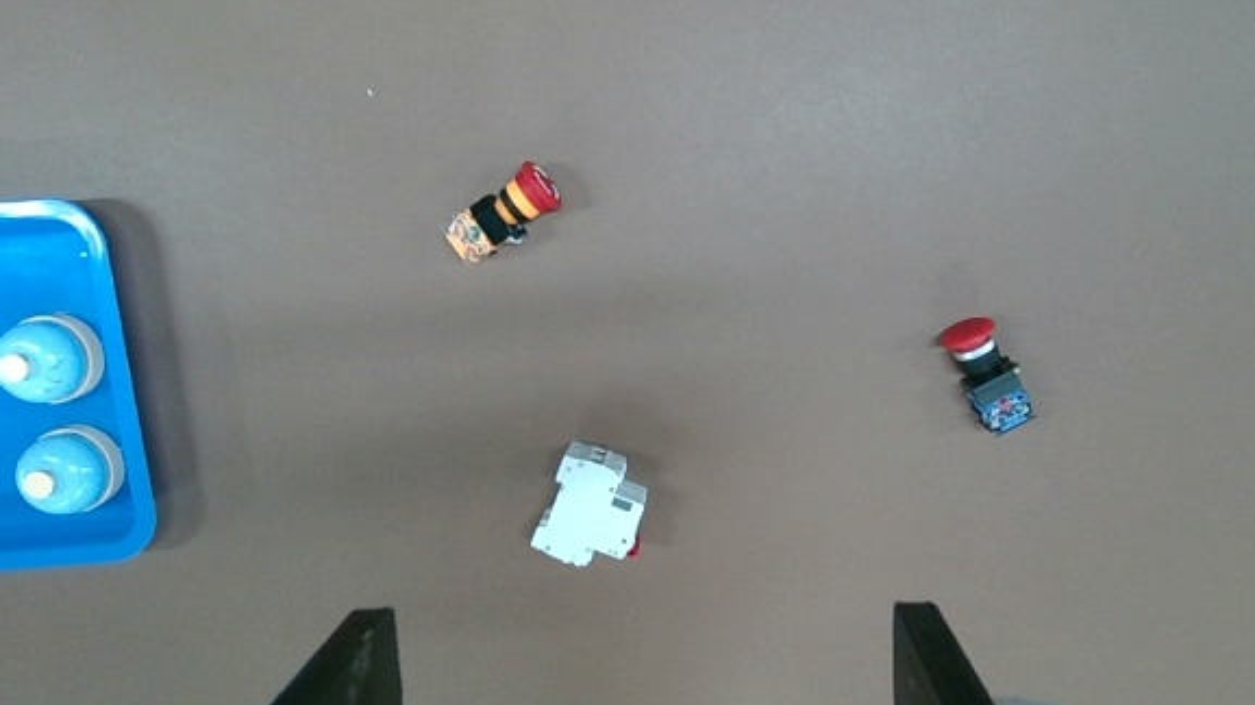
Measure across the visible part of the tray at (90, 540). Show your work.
Real span: about 26.2 cm
Opposite edges: (79, 205), (79, 564)
Span in pixels = 564 - 205 = 359 px
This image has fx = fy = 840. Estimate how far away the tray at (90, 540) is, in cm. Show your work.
Depth = focal length * real span / span in pixels = 840 * 26.2 / 359 = 61.3 cm
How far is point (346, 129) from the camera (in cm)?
58.9
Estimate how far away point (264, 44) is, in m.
0.581
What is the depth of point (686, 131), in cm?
58.5
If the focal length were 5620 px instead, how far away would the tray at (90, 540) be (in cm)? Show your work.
Depth = focal length * real span / span in pixels = 5620 * 26.2 / 359 = 410.2 cm
